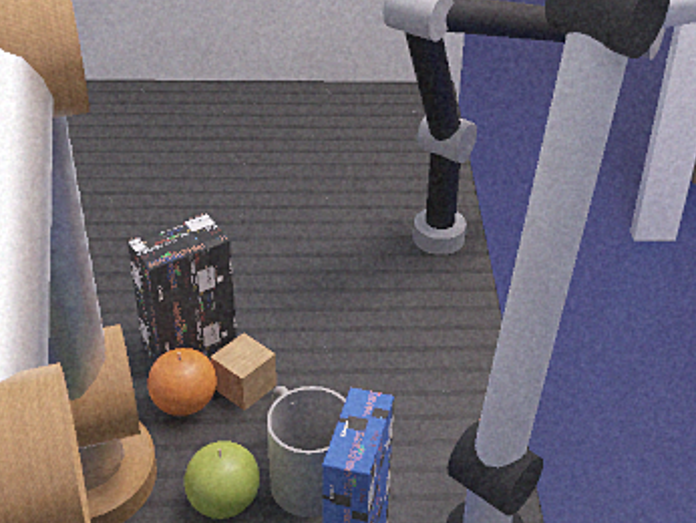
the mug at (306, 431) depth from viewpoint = 107.6 cm
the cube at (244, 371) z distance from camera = 111.9 cm
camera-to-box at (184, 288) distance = 112.0 cm
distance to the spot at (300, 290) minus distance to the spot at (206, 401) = 17.8 cm
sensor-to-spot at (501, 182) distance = 254.5 cm
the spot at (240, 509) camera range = 101.2 cm
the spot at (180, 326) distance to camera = 114.9 cm
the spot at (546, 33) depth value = 115.2 cm
